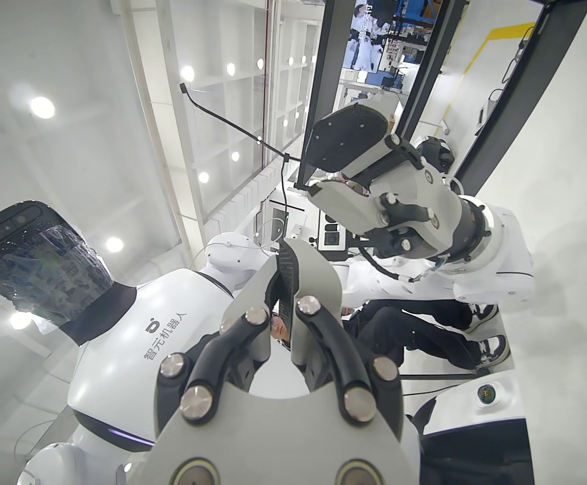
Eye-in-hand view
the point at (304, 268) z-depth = 0.10 m
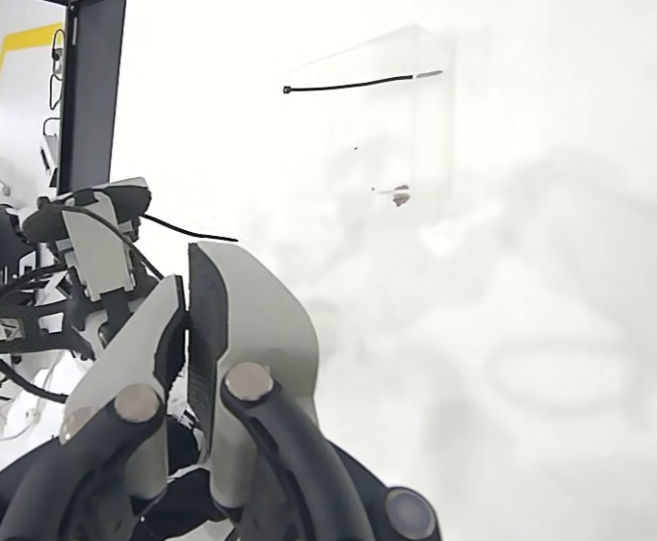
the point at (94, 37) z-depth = 0.90 m
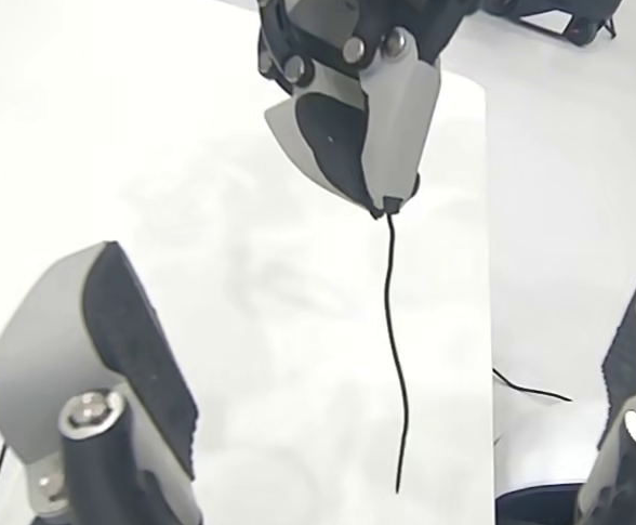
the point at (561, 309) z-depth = 1.28 m
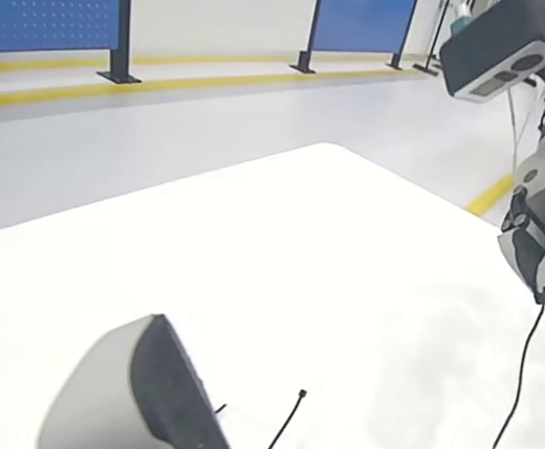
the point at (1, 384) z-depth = 0.37 m
